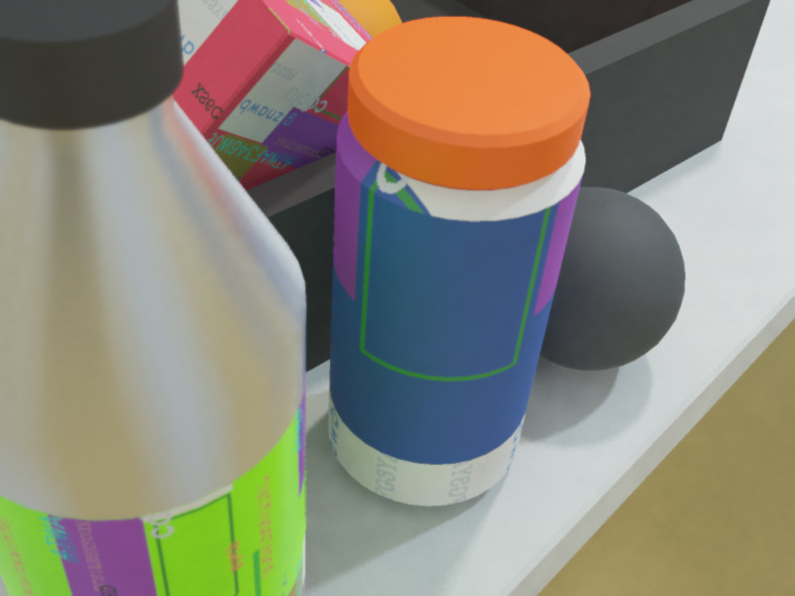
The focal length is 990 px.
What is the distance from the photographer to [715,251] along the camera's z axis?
1.321 ft

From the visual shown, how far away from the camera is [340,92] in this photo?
0.951 ft

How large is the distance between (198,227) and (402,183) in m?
0.083

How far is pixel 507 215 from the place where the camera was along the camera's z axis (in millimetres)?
222

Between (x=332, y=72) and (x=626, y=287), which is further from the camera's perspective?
(x=626, y=287)

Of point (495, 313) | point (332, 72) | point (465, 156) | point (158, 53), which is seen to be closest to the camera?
point (158, 53)

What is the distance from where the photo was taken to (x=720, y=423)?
58.05 inches

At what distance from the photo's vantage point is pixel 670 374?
0.350 m

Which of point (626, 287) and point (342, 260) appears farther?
point (626, 287)

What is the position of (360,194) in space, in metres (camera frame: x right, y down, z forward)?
(-0.009, -0.024, 0.231)

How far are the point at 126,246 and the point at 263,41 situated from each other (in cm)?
12.6

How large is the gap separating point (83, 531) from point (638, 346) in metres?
0.204

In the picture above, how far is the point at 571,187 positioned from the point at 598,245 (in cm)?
7.9

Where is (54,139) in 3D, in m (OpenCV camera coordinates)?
(-0.047, -0.022, 0.134)

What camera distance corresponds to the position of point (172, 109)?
0.146 m

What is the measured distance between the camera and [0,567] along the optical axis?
0.628ft

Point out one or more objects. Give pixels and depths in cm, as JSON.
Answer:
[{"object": "ball", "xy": [613, 283], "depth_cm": 30.6}]

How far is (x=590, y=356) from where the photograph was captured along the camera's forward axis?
12.59 inches
